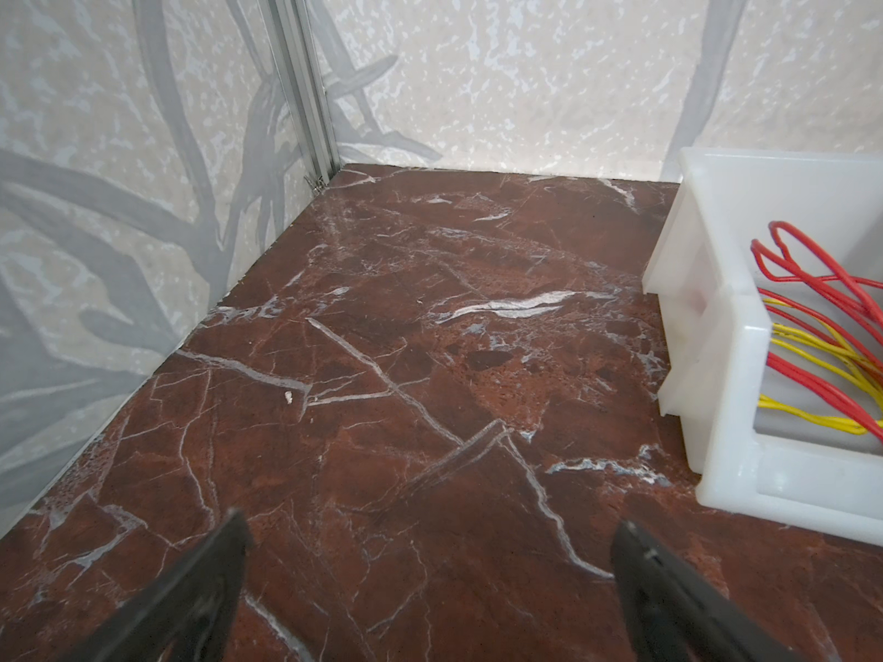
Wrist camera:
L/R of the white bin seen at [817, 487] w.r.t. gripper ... right
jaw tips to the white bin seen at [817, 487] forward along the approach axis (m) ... 0.03
